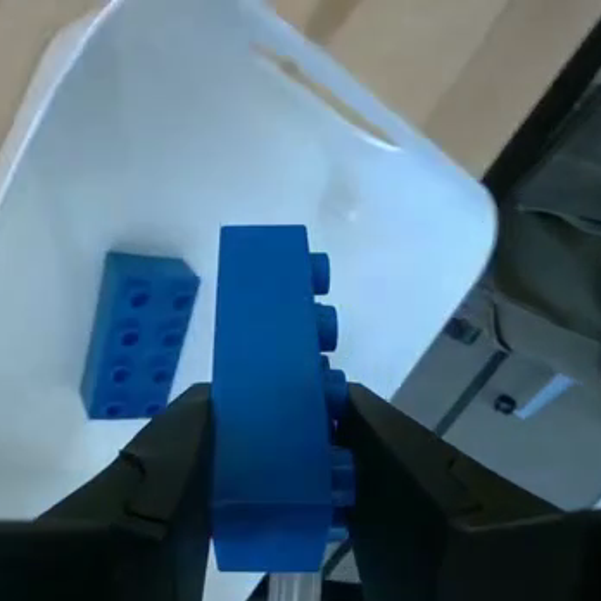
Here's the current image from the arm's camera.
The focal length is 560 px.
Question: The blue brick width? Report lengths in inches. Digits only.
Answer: 0.9

